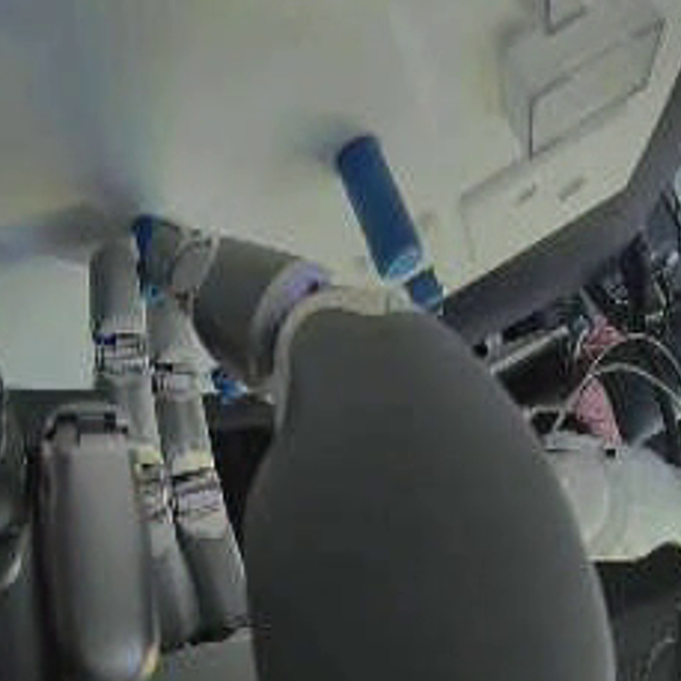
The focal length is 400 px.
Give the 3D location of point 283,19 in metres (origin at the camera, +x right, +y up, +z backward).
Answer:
(-0.012, 0.066, -0.091)

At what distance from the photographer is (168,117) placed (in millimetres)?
96

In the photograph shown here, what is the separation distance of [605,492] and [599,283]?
44.6cm

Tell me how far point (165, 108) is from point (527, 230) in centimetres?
29.2

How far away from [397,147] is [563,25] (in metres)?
0.075

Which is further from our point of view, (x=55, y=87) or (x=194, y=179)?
(x=194, y=179)

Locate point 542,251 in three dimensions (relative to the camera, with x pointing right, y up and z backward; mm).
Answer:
(210, 76, -394)

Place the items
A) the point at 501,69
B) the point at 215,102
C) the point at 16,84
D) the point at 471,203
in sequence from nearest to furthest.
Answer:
the point at 16,84 → the point at 215,102 → the point at 501,69 → the point at 471,203

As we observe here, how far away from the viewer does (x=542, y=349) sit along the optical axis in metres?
1.786

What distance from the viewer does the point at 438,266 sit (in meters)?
0.290

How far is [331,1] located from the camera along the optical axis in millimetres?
94

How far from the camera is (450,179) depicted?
7.88 inches

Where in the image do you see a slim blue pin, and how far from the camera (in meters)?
(382,206), 0.126 meters

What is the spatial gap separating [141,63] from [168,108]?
15 millimetres

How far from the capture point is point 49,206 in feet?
0.305

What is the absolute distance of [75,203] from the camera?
0.322 feet

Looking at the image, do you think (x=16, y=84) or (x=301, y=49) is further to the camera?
(x=301, y=49)

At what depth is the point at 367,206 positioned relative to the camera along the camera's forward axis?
127 mm
